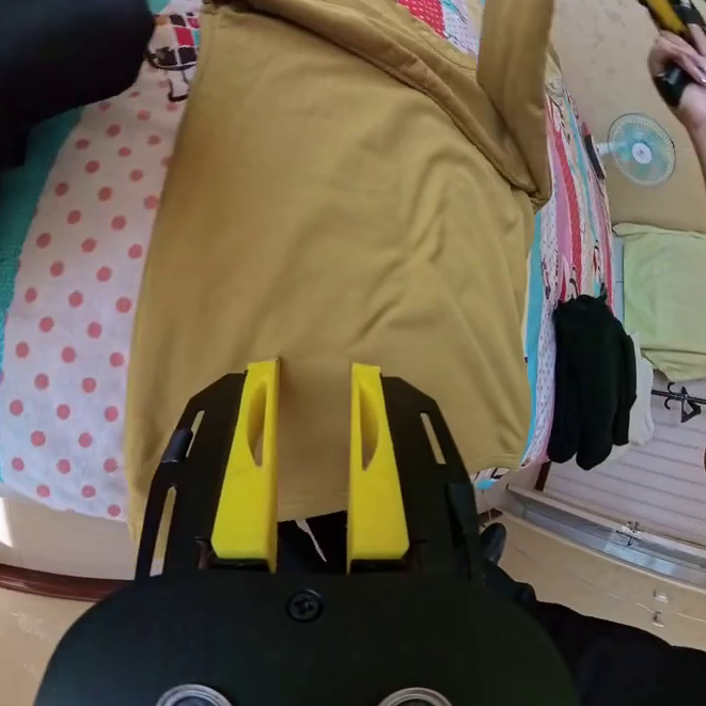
depth to pixel [262, 203] = 16.3 centimetres
depth to pixel [263, 270] = 16.5 centimetres
depth to pixel [326, 346] = 19.0 centimetres
depth to pixel [288, 302] = 17.4 centimetres
depth to pixel [111, 358] = 12.4 centimetres
